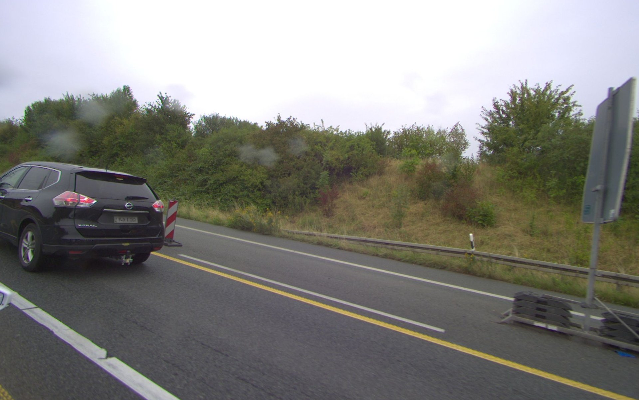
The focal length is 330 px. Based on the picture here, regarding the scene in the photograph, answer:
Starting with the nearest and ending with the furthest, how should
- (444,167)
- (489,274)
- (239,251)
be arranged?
(239,251), (489,274), (444,167)

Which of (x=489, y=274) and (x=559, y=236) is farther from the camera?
(x=559, y=236)

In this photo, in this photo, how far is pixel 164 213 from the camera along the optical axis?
212 inches

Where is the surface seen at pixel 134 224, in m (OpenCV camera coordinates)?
(-2.84, 0.22, 5.01)

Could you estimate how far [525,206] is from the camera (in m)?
16.5

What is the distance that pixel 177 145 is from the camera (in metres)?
29.5

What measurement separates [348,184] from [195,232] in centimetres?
1254

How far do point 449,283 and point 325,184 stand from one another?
37.6 ft

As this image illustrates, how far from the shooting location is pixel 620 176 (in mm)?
4874

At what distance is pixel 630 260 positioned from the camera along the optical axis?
1266 centimetres

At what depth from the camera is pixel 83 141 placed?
39.3 m

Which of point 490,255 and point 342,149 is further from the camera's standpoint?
point 342,149

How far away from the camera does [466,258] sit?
11.1 m

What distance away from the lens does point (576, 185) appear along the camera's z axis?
1648cm

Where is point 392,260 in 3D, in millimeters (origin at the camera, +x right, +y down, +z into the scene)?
(2592, 1772, 11828)

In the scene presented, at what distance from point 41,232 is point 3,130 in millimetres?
75002

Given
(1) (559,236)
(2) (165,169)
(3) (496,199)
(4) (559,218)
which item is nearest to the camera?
(1) (559,236)

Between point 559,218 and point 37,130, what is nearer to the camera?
point 559,218

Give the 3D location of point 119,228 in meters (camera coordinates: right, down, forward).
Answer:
(-2.96, 0.28, 4.83)

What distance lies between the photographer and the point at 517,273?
10.5 metres

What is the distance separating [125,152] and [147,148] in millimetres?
2574

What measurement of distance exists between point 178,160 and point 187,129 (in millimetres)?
5804

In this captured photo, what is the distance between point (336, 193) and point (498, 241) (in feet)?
28.4
